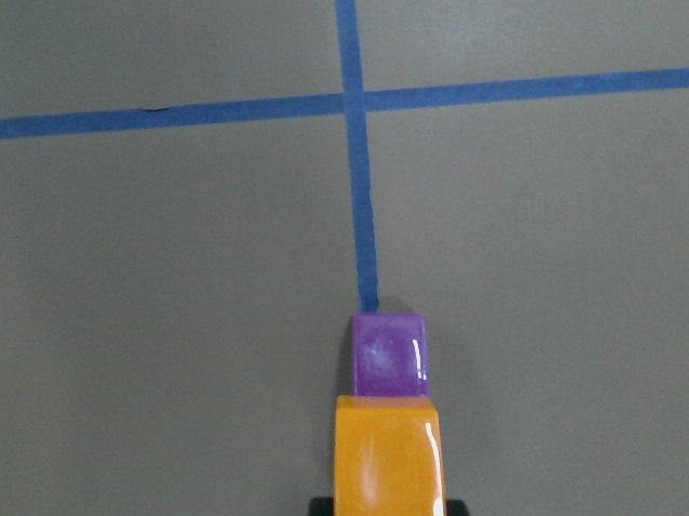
Of the two, the orange block seen at 389,458 and the purple block seen at 389,359, the farther is the purple block.
The surface at 285,332 is at a depth of 23.5 cm.
When the surface at 390,450 and the surface at 231,253 are compared by distance to the camera, the closer is the surface at 390,450.
